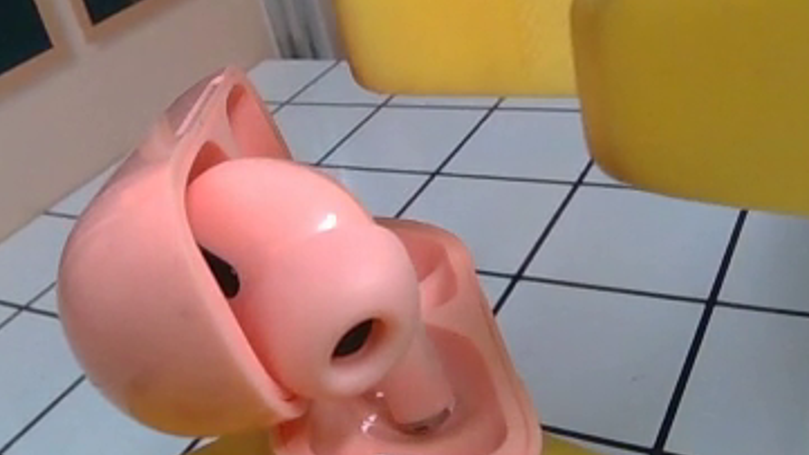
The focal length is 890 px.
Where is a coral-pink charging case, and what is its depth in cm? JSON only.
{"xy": [155, 335], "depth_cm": 6.6}
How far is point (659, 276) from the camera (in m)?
0.45
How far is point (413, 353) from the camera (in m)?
0.07
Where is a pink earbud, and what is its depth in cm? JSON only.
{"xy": [314, 279], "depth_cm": 6.6}
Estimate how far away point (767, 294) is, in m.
0.42
